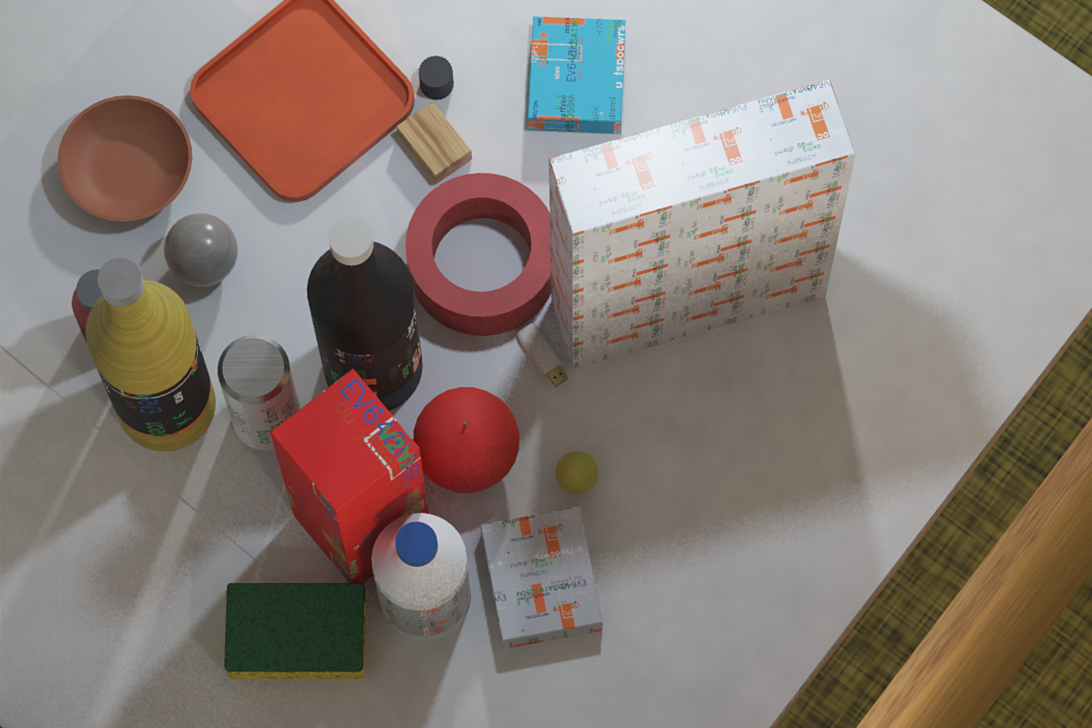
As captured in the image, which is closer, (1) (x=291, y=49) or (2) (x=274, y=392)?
(2) (x=274, y=392)

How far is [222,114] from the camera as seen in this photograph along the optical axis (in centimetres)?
285.7

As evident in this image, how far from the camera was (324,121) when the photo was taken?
2.854 meters

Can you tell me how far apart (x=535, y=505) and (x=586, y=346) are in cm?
12.8

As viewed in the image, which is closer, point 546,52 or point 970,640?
point 970,640

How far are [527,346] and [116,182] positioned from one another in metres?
0.348

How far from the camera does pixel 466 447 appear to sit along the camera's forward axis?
2703 mm

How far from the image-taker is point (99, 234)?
2831 millimetres

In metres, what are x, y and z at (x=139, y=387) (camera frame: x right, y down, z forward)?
(-0.292, 0.017, 2.618)

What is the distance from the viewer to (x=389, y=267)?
8.498 feet

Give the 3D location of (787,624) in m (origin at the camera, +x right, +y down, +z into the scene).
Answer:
(0.181, 0.195, 2.736)

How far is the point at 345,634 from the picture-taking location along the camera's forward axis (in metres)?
2.704

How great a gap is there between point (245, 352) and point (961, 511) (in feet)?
3.865

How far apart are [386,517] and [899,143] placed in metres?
0.529

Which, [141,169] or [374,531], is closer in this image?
[374,531]

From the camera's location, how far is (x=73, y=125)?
111.62 inches

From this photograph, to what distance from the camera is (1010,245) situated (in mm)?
2824
